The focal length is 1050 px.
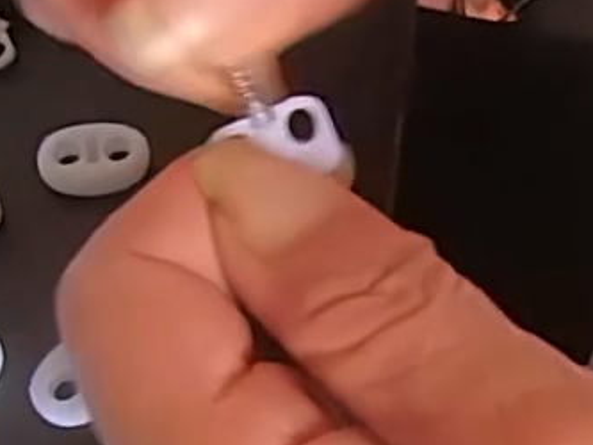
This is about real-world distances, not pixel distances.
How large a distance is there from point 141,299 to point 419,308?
0.034m

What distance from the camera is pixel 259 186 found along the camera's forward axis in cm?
14.1

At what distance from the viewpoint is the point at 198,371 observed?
0.124 m

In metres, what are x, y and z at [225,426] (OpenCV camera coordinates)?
(-0.008, 0.023, 0.119)

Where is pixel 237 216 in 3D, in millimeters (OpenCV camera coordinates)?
(-8, -1, 140)

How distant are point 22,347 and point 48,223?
0.027 m

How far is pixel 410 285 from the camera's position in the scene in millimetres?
128

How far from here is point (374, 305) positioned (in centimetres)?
12.8

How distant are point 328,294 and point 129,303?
25 mm

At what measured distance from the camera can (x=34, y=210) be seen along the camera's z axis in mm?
215

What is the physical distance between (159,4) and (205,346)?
1.76 inches

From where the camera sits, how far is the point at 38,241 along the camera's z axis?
21.2 cm

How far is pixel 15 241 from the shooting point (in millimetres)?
212

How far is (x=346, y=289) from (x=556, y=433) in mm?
31

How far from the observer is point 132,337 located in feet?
0.416

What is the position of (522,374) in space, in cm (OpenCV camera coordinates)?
(2.6, 1.8, 12.0)

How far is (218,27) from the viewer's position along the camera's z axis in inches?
5.47
